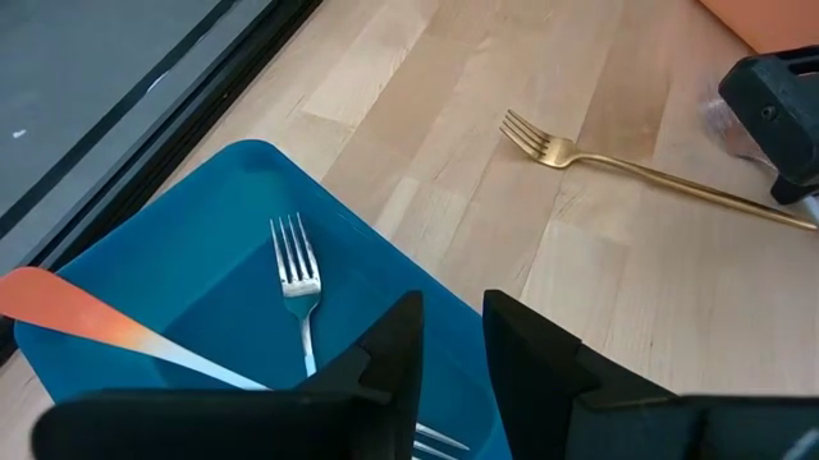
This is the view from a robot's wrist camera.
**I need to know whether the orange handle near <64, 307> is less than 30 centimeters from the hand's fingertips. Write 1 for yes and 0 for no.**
1

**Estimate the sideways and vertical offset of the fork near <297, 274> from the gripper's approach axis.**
7.6 centimeters left; 4.5 centimeters down

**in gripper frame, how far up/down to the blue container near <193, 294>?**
5.6 centimeters down

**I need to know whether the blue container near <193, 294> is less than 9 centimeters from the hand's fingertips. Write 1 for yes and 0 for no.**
0

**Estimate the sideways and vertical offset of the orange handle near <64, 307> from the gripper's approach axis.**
15.3 centimeters left; 3.0 centimeters down

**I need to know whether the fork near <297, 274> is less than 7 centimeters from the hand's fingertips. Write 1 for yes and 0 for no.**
0

